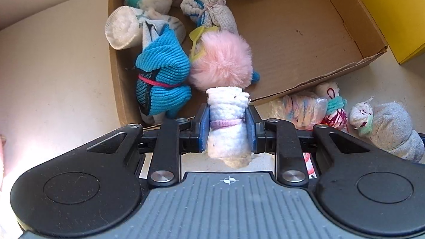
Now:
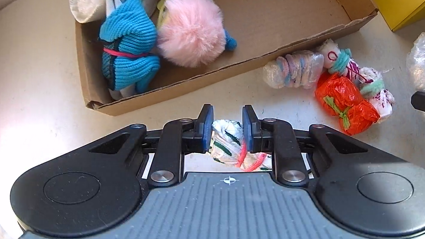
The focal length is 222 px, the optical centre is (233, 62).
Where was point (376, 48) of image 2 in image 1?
[383, 80]
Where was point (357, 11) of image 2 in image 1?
[368, 47]
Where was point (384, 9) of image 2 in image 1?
[393, 45]
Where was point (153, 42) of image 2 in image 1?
[187, 74]
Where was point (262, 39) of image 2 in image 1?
[282, 73]
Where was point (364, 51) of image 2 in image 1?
[372, 84]
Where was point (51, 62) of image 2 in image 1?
[78, 80]
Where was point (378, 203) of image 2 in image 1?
on the gripper
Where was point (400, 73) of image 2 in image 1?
[404, 103]
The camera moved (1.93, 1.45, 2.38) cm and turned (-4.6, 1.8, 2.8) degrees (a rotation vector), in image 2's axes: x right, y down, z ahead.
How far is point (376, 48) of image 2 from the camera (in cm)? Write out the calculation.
Same point in image 1: (383, 80)
Lens distortion: too large to triangulate
Depth by eye ~ 26.8 cm
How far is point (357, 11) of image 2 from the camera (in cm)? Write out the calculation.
Same point in image 1: (368, 47)
Lens distortion: too large to triangulate
Depth by eye ~ 25.7 cm
